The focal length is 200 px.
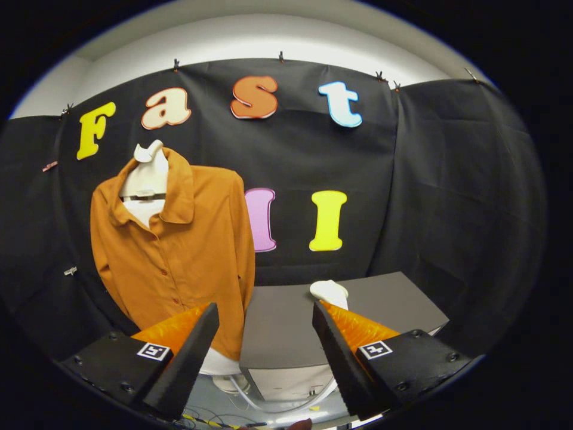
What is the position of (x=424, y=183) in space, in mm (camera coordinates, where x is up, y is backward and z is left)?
(168, -711, -628)

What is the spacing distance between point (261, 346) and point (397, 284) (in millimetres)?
448

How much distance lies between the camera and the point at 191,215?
1.144 feet

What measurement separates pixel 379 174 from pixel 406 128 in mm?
328

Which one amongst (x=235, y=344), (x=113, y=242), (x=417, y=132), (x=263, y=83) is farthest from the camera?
(x=417, y=132)

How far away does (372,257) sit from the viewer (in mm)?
978

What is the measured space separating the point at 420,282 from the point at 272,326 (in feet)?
2.546

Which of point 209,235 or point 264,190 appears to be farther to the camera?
point 264,190

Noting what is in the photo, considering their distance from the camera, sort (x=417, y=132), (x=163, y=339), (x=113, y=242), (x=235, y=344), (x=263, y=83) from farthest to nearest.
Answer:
(x=417, y=132) → (x=263, y=83) → (x=235, y=344) → (x=113, y=242) → (x=163, y=339)

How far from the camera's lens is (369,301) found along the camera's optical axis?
0.451 metres

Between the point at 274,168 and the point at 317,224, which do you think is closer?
the point at 274,168

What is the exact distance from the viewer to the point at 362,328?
93 millimetres

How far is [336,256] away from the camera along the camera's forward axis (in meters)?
0.931

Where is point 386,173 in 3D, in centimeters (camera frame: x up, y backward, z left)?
(23.3, -84.4, -48.8)

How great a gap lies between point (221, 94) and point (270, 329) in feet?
3.066

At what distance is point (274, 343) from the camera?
0.331 meters

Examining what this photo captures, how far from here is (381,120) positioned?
751 millimetres

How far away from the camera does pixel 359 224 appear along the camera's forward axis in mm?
895

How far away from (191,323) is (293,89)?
89.4cm

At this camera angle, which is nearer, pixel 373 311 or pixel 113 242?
pixel 113 242

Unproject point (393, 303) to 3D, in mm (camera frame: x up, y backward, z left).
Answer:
(-273, -429, -303)

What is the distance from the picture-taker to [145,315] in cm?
36.9

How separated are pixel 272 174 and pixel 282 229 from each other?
27.1 cm
